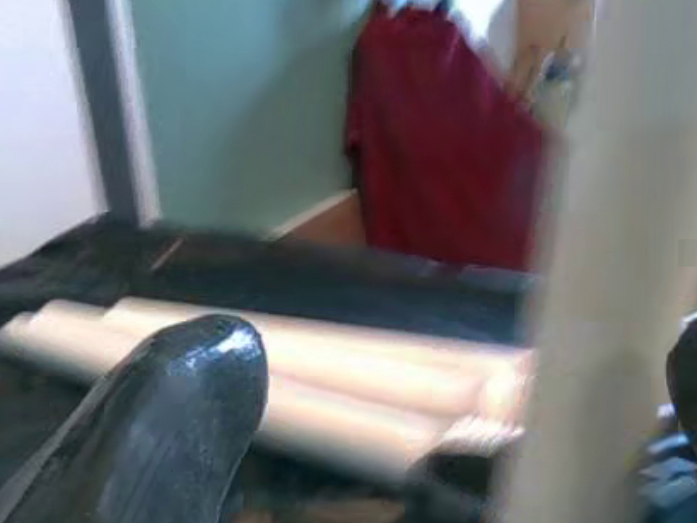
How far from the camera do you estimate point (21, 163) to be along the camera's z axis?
82.4 cm

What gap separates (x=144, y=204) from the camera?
3.242ft

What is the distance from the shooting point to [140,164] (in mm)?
963

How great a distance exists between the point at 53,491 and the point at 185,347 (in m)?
0.023

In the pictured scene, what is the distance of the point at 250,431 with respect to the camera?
0.098 m

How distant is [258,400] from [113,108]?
2.923ft

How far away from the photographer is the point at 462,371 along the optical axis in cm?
40.4

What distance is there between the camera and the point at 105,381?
0.250 feet

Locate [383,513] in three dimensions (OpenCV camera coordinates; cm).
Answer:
(1.7, 12.1, 32.8)

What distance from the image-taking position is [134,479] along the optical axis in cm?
6.6

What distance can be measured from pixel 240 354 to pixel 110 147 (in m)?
0.896

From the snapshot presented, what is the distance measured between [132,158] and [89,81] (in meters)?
0.106

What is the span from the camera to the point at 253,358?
0.099 metres

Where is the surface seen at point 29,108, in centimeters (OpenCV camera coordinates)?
(-36.1, -17.4, 83.0)

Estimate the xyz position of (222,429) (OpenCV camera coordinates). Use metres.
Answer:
(-0.015, 0.021, 0.087)

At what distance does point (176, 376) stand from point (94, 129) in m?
0.904

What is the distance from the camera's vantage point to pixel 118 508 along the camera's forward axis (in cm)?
6.4
